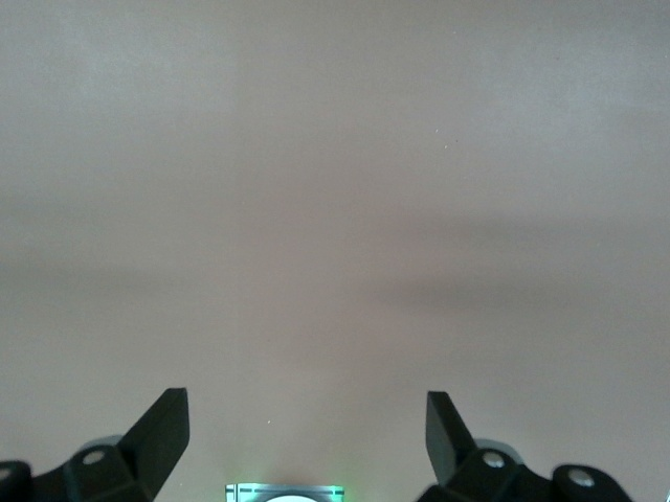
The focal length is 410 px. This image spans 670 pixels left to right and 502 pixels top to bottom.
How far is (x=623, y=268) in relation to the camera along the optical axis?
0.567 metres

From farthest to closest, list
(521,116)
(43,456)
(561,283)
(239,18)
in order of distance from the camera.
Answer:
(43,456) → (561,283) → (521,116) → (239,18)

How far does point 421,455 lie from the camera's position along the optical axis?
0.652m

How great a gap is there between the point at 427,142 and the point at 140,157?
36.0 cm

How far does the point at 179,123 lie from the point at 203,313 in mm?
254

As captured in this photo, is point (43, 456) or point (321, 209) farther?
point (43, 456)

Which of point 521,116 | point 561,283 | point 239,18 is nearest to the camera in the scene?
point 239,18

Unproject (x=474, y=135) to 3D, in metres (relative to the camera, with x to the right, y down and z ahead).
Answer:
(0.173, -0.148, 0.509)

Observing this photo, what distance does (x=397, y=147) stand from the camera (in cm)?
51.0

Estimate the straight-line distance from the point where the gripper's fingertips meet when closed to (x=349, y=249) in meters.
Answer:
0.390

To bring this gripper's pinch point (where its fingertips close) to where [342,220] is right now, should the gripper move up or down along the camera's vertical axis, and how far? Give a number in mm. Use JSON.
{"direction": "up", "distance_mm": 103}

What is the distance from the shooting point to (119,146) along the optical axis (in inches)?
19.66

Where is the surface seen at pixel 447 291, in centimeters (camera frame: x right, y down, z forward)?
(15.4, 5.4, 56.9)

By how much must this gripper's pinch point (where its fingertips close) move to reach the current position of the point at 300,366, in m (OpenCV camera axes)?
(-0.043, 0.109, 0.434)

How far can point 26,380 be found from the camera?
0.591m

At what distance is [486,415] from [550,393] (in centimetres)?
10.4

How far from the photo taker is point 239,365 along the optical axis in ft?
1.951

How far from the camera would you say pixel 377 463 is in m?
0.655

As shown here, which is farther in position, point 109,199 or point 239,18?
point 109,199

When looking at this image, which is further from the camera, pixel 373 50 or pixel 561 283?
pixel 561 283

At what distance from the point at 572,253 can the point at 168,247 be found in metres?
0.552

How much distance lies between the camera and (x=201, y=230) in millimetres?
533

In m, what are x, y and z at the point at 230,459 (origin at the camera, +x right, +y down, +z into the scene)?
(-0.171, 0.332, 0.645)

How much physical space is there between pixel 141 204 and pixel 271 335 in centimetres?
24.8

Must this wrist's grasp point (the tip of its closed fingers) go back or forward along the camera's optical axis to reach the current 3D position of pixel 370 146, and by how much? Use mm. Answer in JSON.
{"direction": "forward", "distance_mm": 345}

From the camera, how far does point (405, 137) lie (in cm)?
50.7

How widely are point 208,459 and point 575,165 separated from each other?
0.692 meters
